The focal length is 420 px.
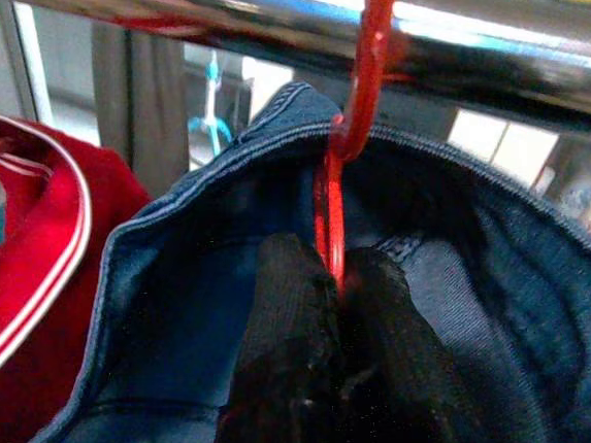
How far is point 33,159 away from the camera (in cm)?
22.2

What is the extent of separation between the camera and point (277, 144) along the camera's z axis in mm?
90

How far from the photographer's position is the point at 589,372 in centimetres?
9.9

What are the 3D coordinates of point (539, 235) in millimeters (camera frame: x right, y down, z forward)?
(56, 3, 95)

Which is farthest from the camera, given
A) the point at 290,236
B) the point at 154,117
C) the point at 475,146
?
the point at 154,117

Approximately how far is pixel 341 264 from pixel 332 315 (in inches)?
0.75

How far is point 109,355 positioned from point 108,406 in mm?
21

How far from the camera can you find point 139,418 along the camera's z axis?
131 mm

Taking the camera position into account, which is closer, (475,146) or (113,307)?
(113,307)

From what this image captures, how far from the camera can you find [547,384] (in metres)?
0.108

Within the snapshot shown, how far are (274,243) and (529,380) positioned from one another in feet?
0.263

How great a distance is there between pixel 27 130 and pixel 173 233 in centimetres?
15.6

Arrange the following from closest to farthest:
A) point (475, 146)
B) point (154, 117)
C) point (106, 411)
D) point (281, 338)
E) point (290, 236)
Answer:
point (281, 338) → point (290, 236) → point (106, 411) → point (475, 146) → point (154, 117)

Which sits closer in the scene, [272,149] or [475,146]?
[272,149]

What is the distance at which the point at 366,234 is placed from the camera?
13.9 centimetres

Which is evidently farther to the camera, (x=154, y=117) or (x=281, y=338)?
(x=154, y=117)

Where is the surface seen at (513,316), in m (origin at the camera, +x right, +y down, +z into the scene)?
(0.060, 0.026, 0.116)

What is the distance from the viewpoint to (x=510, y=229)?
0.101 m

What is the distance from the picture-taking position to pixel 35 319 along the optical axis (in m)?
0.172

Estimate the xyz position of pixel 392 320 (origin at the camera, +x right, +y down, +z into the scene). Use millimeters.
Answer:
(15, 16, 66)

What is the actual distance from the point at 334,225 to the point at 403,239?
51 millimetres

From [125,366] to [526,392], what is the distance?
0.115 metres

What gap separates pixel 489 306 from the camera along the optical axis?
4.76 inches
